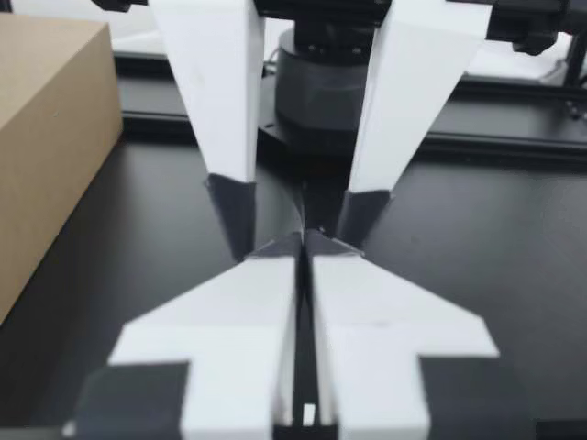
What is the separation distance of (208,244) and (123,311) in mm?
94

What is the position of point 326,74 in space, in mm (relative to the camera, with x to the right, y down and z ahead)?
(15, -140, 574)

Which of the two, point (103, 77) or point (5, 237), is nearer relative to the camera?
point (5, 237)

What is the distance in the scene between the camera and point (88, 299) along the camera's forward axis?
0.434 m

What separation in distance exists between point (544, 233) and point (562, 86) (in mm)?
310

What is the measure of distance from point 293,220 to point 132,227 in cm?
13.9

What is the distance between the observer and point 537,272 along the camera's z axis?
1.579ft

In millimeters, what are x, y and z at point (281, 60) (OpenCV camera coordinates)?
(-31, -160, 597)

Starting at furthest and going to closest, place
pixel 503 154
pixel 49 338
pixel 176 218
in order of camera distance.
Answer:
pixel 503 154 → pixel 176 218 → pixel 49 338

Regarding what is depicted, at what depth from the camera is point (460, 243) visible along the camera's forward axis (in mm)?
508

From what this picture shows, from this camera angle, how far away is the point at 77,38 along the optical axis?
0.516 m

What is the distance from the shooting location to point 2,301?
408 millimetres

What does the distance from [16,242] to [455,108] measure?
0.509m

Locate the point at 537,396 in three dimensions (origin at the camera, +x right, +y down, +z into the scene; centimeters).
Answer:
(14.8, 11.8, 38.4)

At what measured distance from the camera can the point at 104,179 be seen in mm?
557

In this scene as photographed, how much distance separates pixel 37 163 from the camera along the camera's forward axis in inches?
17.34

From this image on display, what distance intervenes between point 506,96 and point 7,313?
613 mm

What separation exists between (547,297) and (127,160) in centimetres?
40.8

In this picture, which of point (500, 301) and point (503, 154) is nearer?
point (500, 301)

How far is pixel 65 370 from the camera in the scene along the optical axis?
1.258 feet

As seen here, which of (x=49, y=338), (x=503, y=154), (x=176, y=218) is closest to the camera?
(x=49, y=338)

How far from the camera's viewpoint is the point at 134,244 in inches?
19.14
